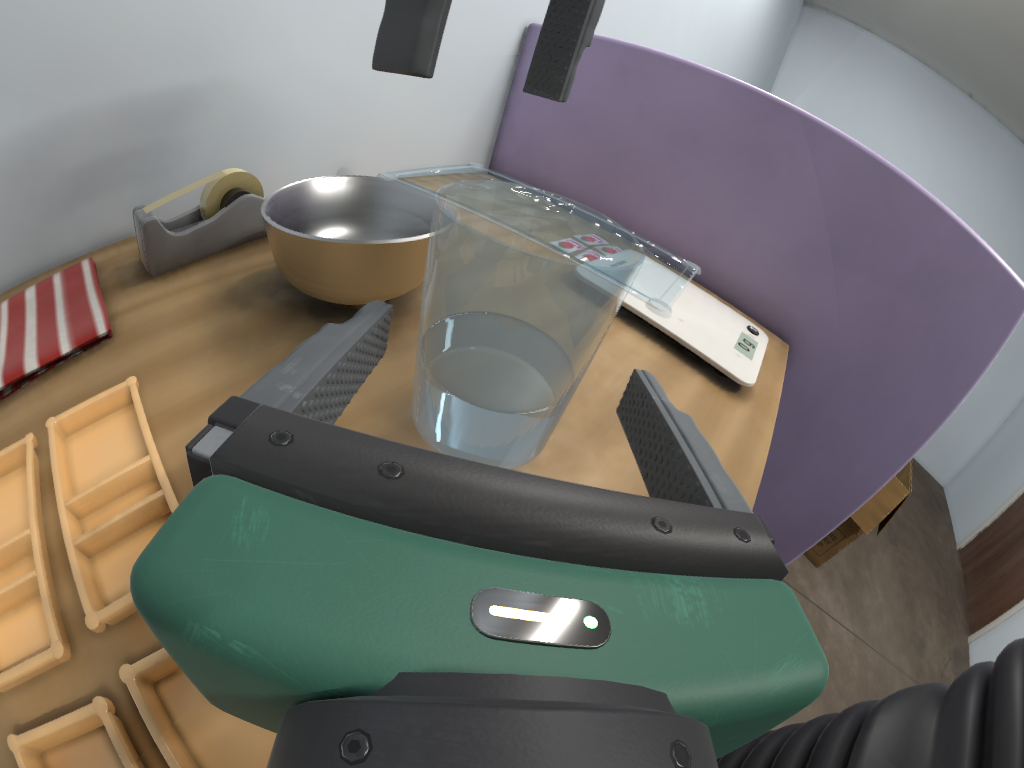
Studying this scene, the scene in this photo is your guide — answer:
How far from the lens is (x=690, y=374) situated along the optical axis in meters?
0.362

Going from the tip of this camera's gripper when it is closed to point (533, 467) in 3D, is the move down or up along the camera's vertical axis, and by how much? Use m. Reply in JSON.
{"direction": "down", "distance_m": 0.059}

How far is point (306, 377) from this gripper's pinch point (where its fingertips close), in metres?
0.099

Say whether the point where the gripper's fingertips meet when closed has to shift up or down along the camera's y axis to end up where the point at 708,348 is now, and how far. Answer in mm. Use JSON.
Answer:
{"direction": "up", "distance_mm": 24}

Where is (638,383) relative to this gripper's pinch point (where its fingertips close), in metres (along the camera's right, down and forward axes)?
(0.056, 0.010, -0.009)

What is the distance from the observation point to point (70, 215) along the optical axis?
9.06 inches

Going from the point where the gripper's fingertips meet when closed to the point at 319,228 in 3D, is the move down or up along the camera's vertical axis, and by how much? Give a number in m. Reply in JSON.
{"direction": "up", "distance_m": 0.127}

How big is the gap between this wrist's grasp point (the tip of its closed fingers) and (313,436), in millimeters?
124

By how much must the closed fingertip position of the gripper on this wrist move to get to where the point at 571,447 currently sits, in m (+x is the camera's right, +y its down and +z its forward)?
(0.038, 0.050, 0.072)

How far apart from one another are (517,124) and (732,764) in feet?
3.059

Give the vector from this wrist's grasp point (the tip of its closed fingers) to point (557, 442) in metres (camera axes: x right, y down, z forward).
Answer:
(0.029, 0.047, 0.072)

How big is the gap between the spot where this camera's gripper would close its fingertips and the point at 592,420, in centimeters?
11.6

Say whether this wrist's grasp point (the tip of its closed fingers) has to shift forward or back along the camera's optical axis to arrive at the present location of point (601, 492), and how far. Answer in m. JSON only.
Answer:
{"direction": "back", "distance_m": 0.108}

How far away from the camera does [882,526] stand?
1078 mm

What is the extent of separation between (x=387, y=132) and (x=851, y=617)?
2.175 metres

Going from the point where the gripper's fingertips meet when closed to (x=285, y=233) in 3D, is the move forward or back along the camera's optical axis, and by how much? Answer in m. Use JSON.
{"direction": "forward", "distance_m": 0.038}

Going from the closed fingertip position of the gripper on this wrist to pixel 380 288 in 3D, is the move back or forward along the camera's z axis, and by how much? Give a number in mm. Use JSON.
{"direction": "forward", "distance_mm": 82}

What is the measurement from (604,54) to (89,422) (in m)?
0.739

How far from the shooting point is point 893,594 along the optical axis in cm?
125.2

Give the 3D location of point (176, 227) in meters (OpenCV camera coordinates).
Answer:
(-0.327, -0.152, 0.295)
